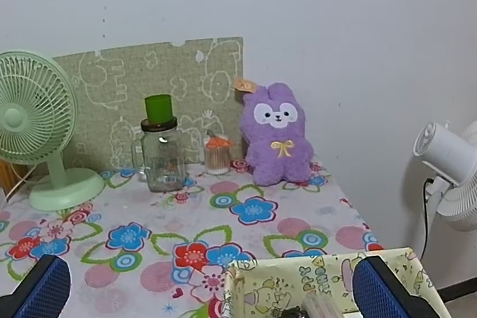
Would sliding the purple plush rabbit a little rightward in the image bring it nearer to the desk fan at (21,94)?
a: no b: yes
a: no
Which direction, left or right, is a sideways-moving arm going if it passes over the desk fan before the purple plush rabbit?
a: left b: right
b: right
